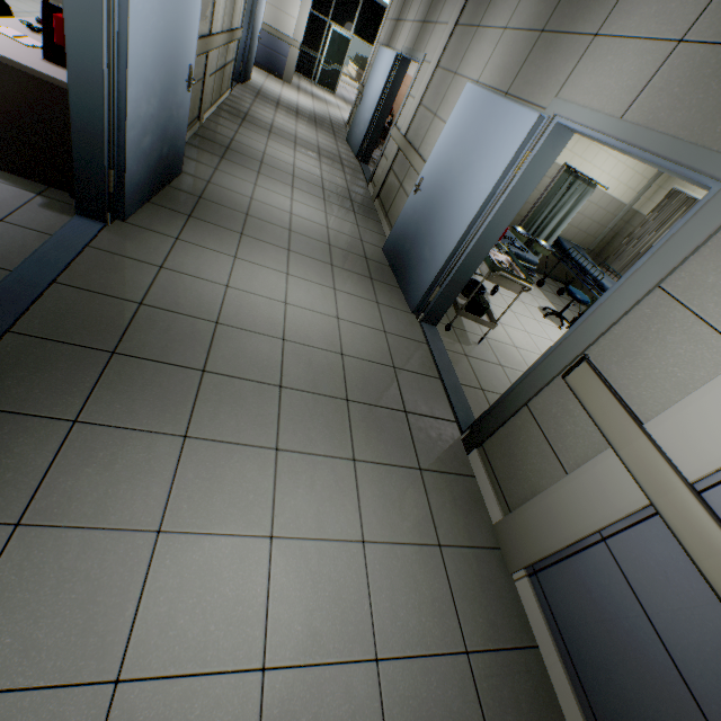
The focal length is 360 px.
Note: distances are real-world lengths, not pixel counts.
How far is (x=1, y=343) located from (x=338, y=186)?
18.1 ft

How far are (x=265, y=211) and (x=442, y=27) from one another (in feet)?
13.6

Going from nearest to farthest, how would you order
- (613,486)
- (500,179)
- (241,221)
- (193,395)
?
(613,486) → (193,395) → (500,179) → (241,221)

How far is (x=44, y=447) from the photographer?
1.63m

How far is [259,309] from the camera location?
9.80ft

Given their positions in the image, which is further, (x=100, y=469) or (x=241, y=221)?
(x=241, y=221)

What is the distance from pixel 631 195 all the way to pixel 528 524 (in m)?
7.68

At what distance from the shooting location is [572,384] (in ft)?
6.84

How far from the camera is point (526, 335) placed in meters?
5.09

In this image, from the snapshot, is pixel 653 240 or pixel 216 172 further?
pixel 653 240

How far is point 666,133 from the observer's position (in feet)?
6.48

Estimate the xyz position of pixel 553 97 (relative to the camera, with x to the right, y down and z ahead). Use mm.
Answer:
(1512, -2058, 2820)

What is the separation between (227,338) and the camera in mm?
2596

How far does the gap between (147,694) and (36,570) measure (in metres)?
0.61

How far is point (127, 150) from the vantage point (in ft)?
8.79

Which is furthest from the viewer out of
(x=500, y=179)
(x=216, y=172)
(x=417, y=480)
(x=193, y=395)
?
(x=216, y=172)

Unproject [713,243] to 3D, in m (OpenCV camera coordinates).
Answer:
(1.62, -0.54, 1.66)

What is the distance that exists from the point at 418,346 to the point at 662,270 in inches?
81.7

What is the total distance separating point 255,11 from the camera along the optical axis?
26.0 ft

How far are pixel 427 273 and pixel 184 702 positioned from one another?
3617 mm

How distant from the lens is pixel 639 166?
663cm

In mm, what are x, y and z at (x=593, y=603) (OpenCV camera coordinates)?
(1145, 1195, 1774)

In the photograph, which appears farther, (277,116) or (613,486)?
(277,116)
